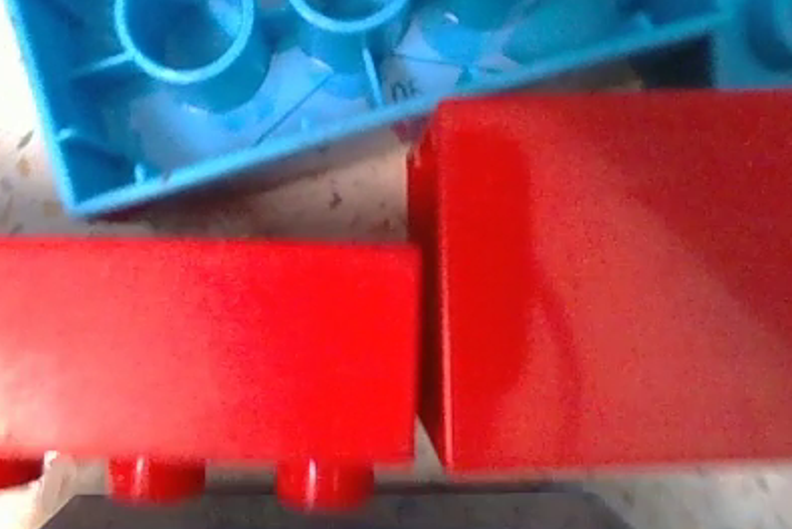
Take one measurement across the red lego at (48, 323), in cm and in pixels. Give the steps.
True size: about 1.8 cm
Endpoints: (45, 452), (51, 241)
Size in the image = sqrt((51 - 45)^2 + (452 - 241)^2) = 211 px
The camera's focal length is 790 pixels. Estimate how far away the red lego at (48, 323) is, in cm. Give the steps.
Distance from the camera = focal length * true size / size in the image = 790 * 1.8 / 211 = 6.7 cm
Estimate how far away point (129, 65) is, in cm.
8.1
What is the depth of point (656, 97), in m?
0.064
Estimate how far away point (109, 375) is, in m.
0.068
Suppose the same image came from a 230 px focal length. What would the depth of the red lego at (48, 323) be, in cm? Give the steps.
Distance from the camera = focal length * true size / size in the image = 230 * 1.8 / 211 = 2.0 cm
